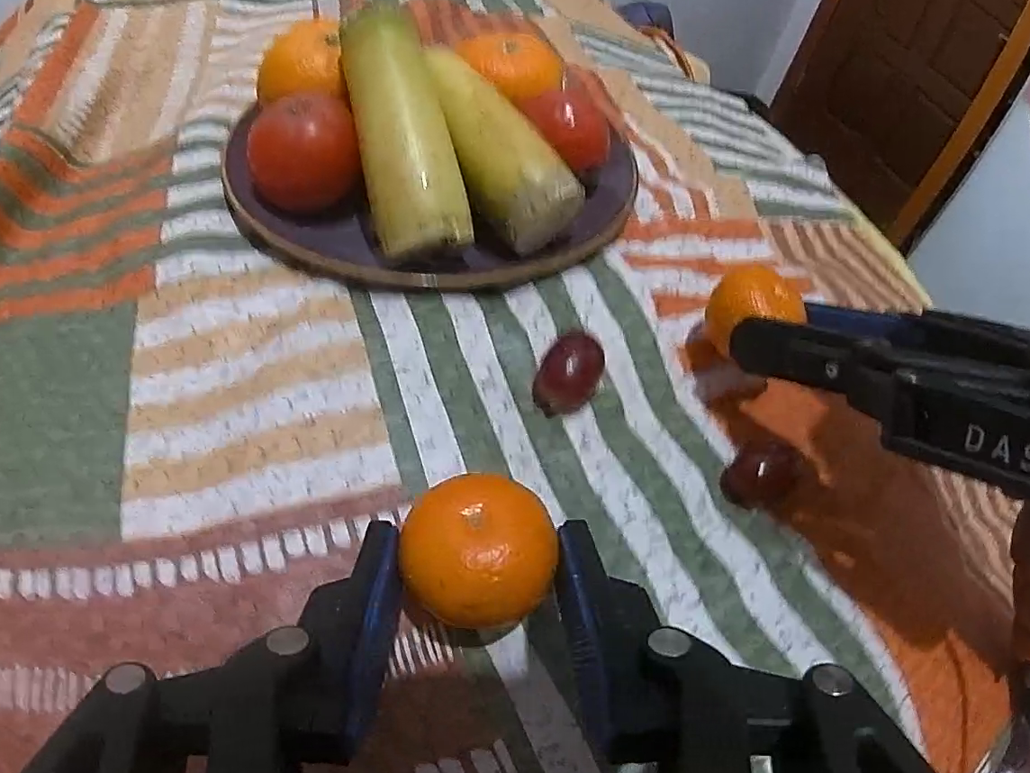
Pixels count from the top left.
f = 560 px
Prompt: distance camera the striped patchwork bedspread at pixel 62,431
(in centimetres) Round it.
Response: 14 cm

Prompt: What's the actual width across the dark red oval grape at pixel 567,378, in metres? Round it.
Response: 0.02 m

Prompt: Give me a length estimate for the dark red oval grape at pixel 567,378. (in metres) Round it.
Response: 0.03 m

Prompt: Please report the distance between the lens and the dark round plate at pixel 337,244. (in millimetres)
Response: 191 mm

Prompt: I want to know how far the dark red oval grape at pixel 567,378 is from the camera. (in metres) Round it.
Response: 0.17 m

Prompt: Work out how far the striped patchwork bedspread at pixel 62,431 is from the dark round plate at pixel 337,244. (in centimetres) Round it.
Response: 12 cm

